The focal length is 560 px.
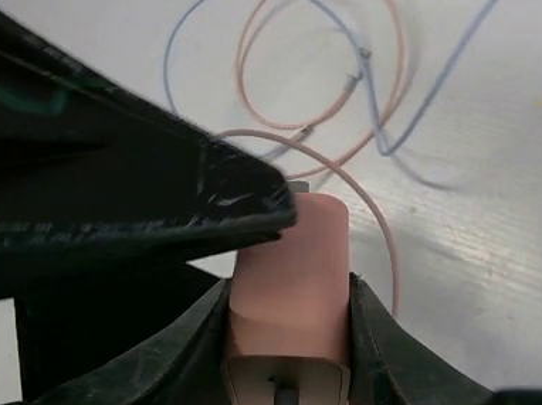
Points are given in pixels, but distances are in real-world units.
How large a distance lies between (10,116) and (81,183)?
0.061 ft

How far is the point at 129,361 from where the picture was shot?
0.302 ft

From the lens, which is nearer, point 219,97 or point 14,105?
point 14,105

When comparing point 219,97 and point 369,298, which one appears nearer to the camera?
point 369,298

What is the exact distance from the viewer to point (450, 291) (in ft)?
0.981

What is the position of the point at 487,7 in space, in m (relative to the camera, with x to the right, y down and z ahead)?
(0.131, -0.118, 0.330)

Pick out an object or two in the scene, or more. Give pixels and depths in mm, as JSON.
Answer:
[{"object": "peach two-prong plug", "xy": [292, 269], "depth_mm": 118}]

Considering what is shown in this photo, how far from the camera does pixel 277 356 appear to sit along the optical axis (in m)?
0.107

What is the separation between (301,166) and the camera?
14.66 inches

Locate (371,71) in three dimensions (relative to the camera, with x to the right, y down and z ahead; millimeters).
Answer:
(65, -85, 362)

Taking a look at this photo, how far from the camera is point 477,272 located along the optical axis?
294 millimetres

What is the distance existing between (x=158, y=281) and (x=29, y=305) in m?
0.039

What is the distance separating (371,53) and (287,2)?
8.9 centimetres

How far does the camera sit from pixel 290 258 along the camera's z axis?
120mm

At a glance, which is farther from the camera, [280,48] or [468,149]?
[280,48]

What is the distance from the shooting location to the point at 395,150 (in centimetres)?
33.9

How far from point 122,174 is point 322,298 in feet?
0.153

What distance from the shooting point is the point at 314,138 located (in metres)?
0.373
